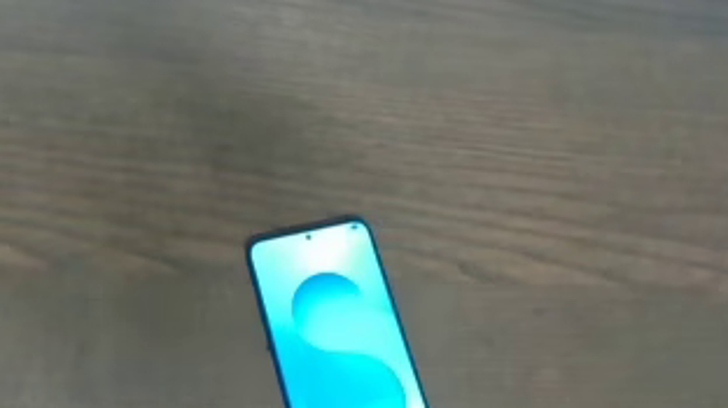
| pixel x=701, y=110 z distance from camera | 0.569 metres |
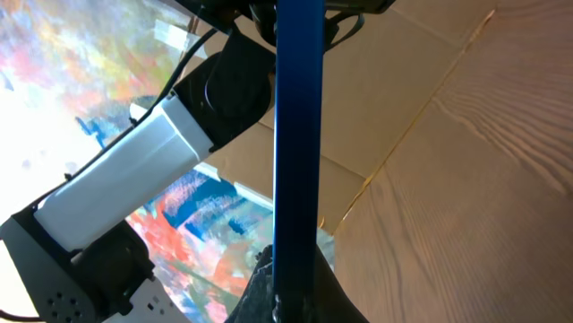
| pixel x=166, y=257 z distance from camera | 1.079 metres |
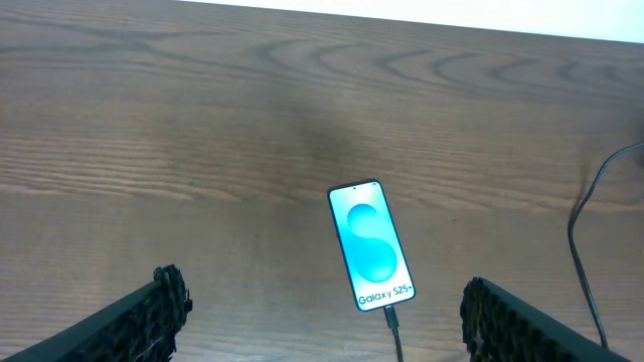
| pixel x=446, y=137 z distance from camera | 0.501 metres |
